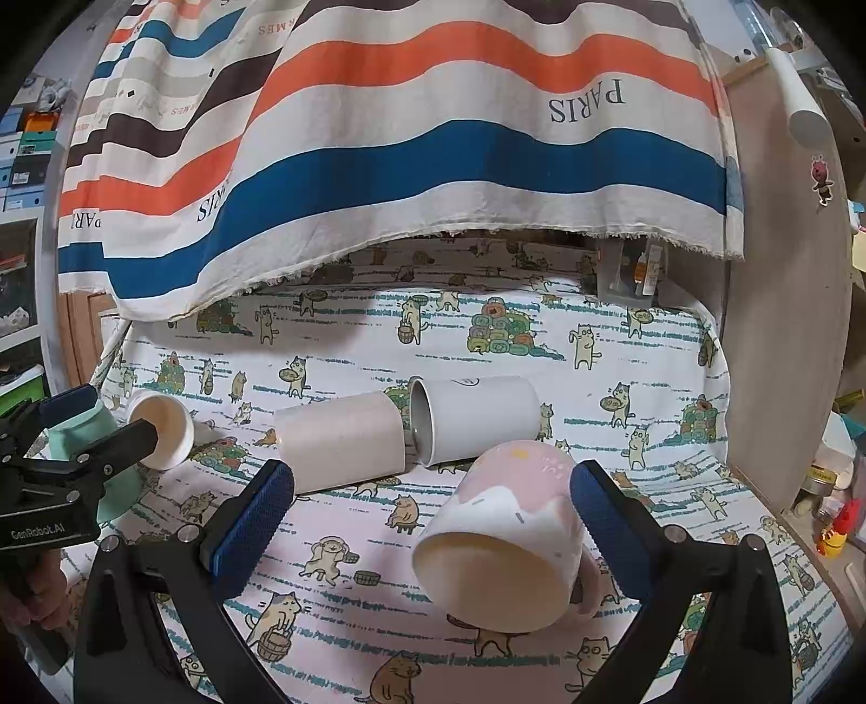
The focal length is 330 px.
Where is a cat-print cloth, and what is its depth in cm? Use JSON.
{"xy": [379, 612], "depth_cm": 15.1}
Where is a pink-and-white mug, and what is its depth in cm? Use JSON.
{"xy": [498, 536], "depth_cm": 11.8}
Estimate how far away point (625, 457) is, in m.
0.33
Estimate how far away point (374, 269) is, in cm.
47.2
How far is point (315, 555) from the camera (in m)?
0.19
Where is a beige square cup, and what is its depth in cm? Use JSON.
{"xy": [341, 439], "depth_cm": 24.5}
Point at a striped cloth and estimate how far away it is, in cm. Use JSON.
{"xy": [433, 136], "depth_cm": 26.4}
